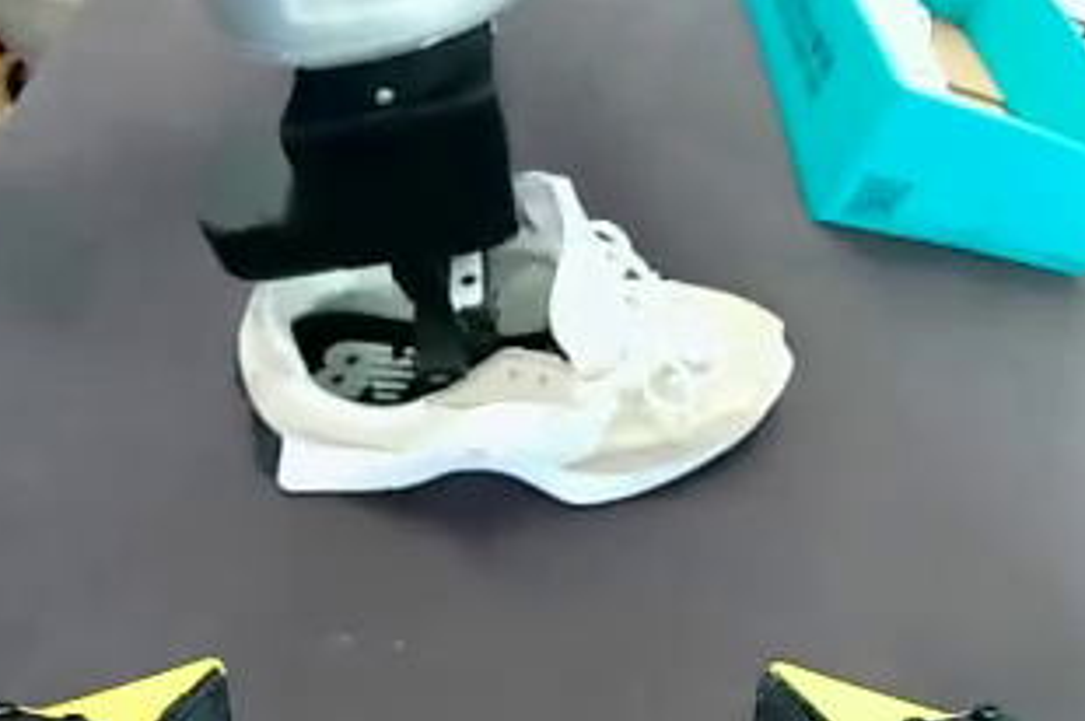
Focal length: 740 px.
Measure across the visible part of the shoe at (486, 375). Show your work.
Actual size ~ 23.2 cm
Endpoints: (275, 465), (693, 287)
Apparent size = sqrt((693 - 275)**2 + (465 - 287)**2) = 454 px
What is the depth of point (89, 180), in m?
0.460
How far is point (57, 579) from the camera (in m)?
0.346
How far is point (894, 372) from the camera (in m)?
0.445
